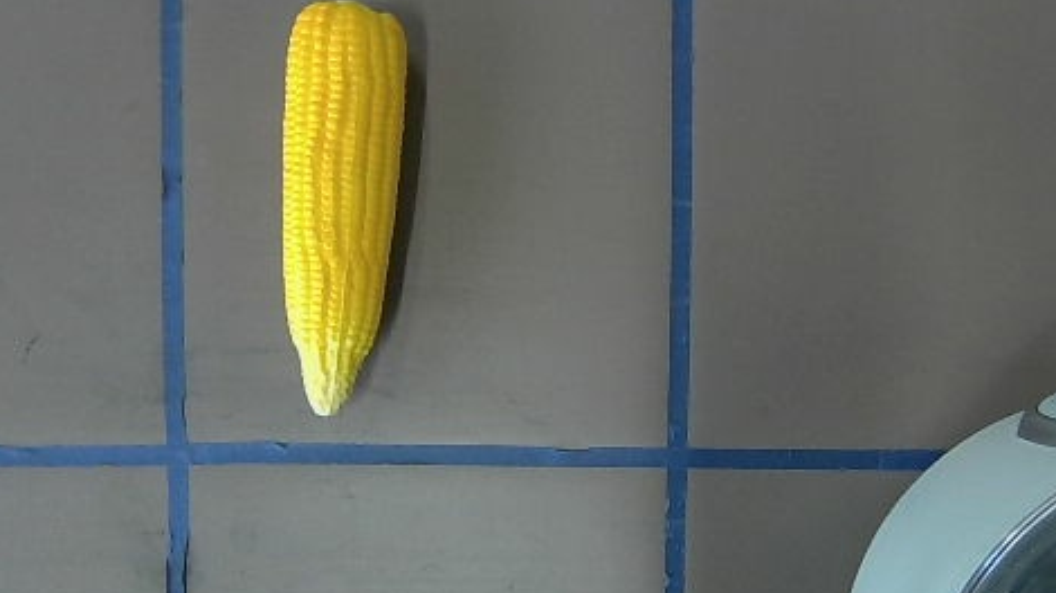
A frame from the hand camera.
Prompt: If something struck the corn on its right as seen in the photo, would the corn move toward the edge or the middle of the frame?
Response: the edge

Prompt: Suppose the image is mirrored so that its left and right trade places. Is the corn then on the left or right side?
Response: right

